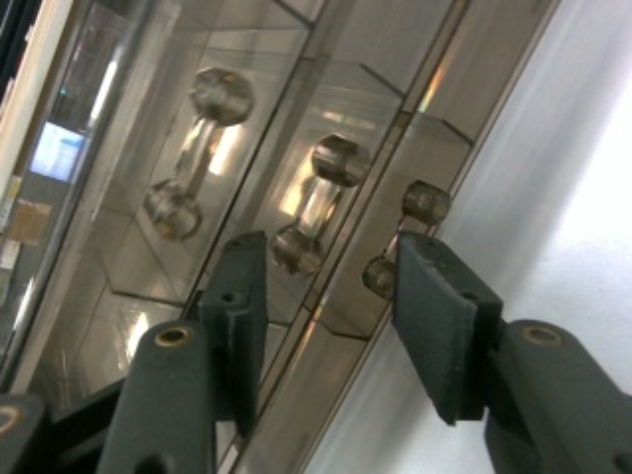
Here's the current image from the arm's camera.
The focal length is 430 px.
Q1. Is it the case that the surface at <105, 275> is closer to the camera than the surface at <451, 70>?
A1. Yep.

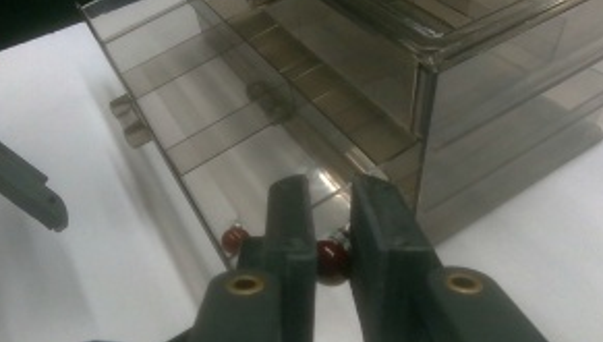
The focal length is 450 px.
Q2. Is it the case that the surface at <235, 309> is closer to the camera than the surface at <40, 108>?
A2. Yep.

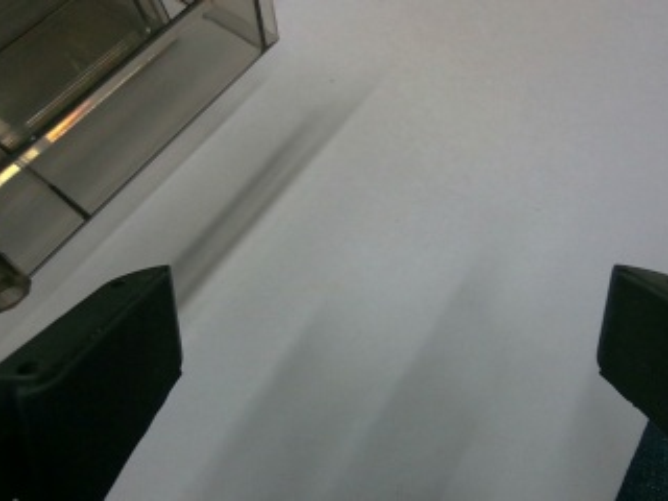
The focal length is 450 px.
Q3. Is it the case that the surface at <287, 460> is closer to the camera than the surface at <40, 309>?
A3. Yep.

